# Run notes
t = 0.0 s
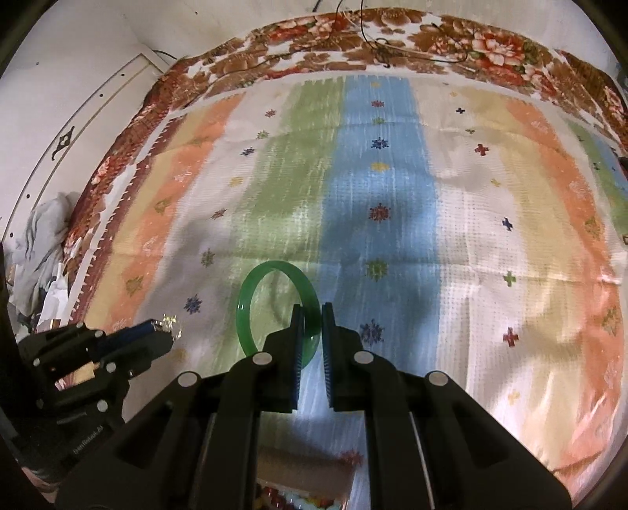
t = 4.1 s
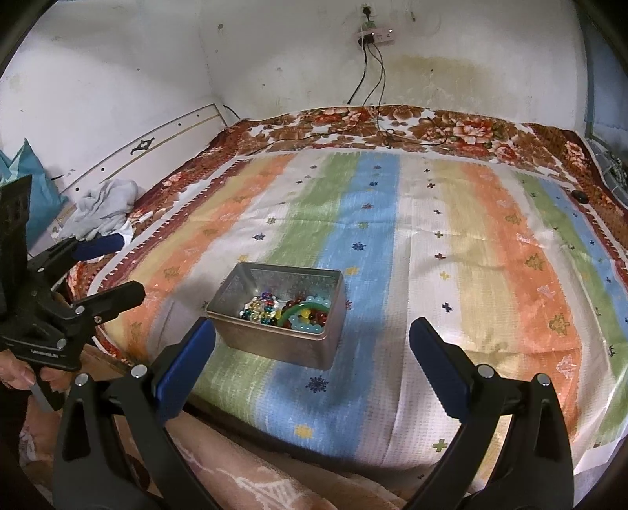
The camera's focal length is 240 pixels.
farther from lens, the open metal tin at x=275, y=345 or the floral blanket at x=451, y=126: the floral blanket
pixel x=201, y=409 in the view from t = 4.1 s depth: 23.2 centimetres
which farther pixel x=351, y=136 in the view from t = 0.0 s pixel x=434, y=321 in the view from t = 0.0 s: pixel x=351, y=136 in the view from t = 0.0 s
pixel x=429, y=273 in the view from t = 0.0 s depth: 19.9 centimetres
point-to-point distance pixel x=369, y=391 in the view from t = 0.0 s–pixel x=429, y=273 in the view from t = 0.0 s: 16.3 centimetres
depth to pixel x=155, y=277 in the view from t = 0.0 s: 27.3 centimetres
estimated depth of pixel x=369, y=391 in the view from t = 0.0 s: 6.3 centimetres
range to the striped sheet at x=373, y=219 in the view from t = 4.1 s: 44.2 centimetres
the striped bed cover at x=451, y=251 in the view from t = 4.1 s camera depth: 35.7 centimetres
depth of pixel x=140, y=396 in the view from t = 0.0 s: 19.8 centimetres
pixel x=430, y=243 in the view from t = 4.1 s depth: 37.7 centimetres
